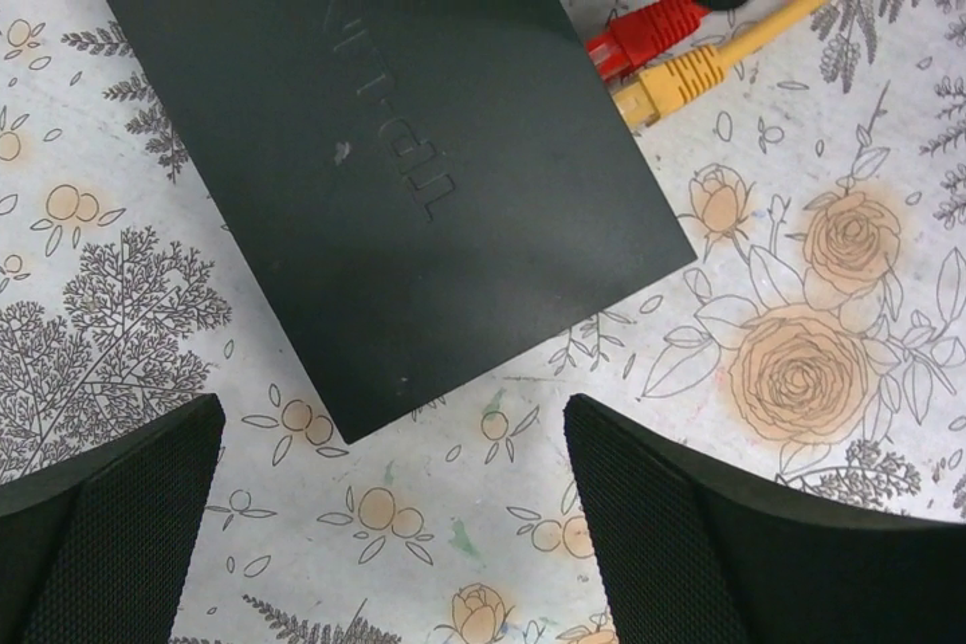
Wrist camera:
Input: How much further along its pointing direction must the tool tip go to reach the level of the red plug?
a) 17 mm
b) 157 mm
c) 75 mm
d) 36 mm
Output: c) 75 mm
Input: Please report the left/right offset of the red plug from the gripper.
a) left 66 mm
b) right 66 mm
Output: b) right 66 mm
